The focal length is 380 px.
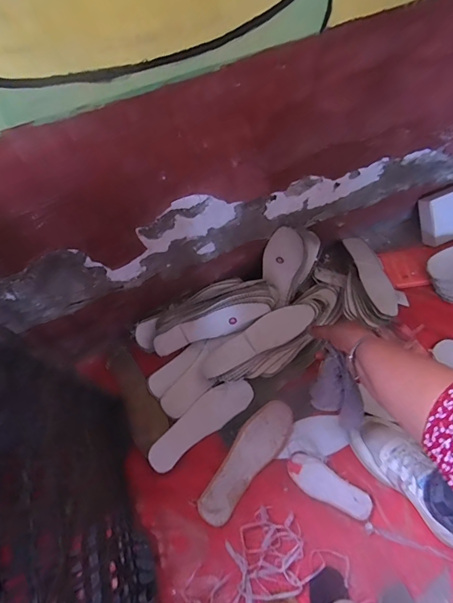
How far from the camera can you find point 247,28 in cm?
34.1

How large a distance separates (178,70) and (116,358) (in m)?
0.52

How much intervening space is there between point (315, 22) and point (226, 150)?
0.508ft

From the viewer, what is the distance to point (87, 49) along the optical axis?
11.89 inches

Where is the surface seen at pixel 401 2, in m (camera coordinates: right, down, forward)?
(0.178, -0.305, 0.389)

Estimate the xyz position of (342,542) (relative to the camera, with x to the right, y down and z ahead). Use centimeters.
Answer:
(19.0, 39.7, 62.6)

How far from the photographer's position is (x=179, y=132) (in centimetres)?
41.3

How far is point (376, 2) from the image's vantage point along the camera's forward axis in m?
0.38

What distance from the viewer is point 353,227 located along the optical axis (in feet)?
2.75

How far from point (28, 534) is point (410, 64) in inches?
25.55

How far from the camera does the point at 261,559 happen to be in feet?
1.98

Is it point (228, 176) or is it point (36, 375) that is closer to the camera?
point (36, 375)

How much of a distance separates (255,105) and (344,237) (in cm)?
50.4

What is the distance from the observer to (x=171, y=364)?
73.3 cm

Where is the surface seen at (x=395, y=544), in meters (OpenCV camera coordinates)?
(0.279, 0.400, 0.627)

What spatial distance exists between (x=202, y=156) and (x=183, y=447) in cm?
47.7

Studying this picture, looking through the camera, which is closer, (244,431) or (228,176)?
(228,176)

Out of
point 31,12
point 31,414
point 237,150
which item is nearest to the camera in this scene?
point 31,12

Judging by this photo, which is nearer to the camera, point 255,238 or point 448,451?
point 448,451

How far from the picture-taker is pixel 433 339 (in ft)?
2.51

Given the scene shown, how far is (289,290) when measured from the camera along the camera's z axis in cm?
75.2

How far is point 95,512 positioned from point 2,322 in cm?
28.8

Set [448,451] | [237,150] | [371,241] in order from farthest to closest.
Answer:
1. [371,241]
2. [237,150]
3. [448,451]
